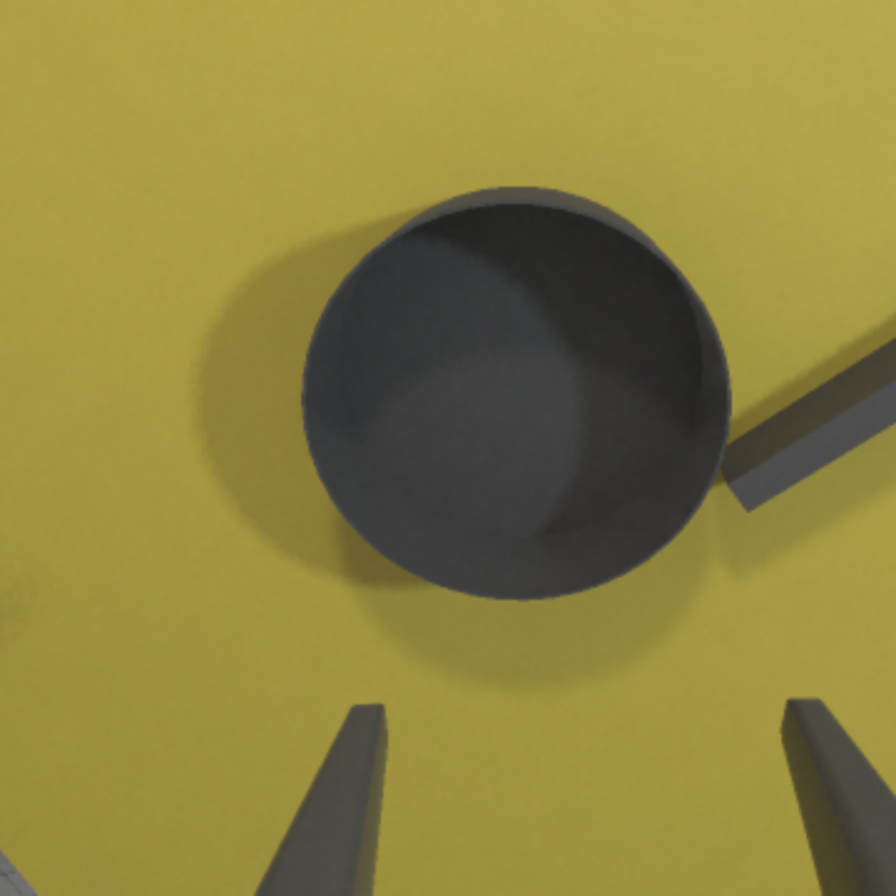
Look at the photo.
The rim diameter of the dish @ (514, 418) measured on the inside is 0.114 metres.
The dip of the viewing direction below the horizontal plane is 66°.
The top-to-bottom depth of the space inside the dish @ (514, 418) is 0.033 metres.
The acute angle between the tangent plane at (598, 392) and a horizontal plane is 0°.
